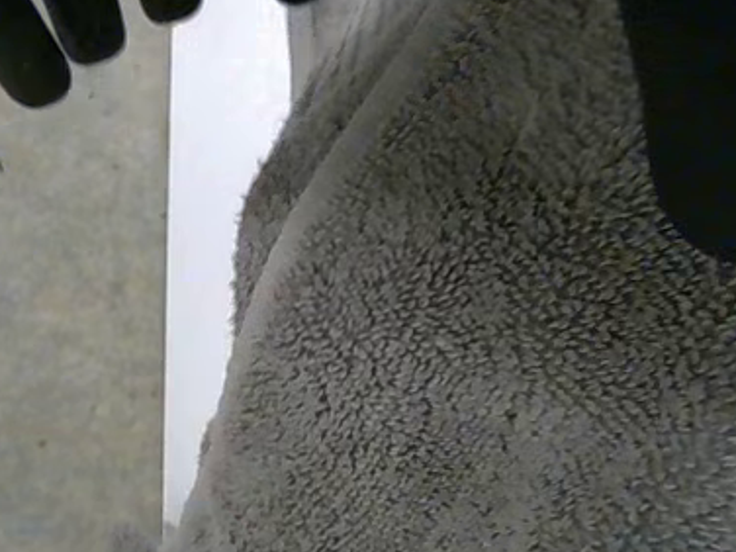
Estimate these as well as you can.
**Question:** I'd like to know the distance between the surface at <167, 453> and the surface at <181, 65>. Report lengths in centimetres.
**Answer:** 23.2cm

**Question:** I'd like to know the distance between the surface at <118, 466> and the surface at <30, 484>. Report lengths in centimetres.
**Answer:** 4.8cm

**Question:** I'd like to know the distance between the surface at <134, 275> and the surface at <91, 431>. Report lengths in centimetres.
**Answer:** 9.3cm

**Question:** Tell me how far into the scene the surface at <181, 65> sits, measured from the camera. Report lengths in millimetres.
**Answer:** 457mm

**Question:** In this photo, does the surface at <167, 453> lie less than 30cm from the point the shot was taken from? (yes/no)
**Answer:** no

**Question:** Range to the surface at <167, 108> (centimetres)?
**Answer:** 47.6cm

